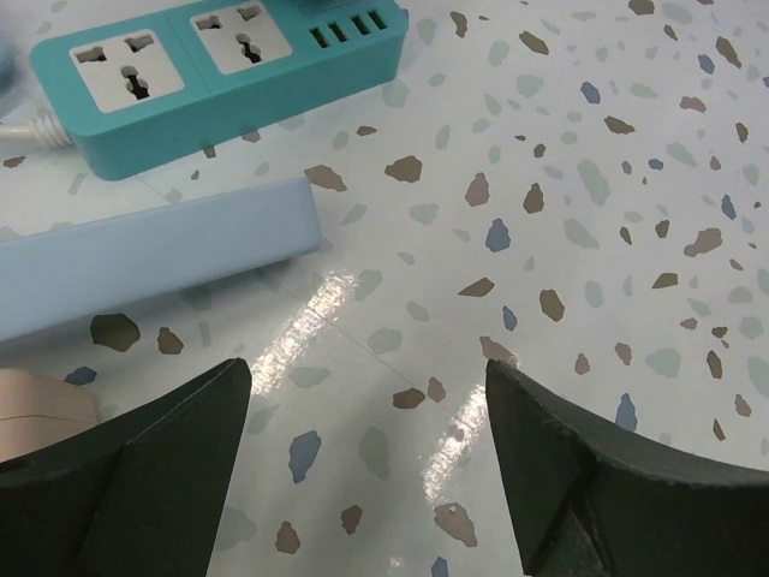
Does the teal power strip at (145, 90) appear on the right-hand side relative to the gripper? Nope
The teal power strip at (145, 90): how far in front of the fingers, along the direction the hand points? 0.11 meters
